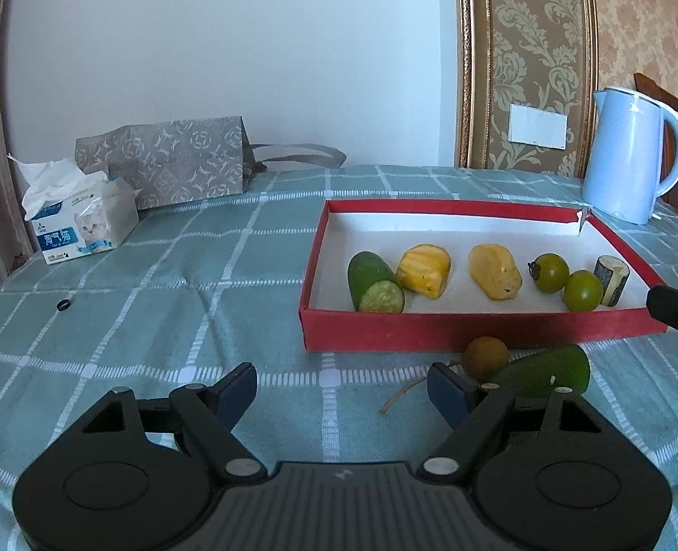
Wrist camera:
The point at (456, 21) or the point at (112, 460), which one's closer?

the point at (112, 460)

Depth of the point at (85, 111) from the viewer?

24.4 inches

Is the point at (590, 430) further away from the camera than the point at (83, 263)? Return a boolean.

false

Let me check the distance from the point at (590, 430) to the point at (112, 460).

4.5 inches

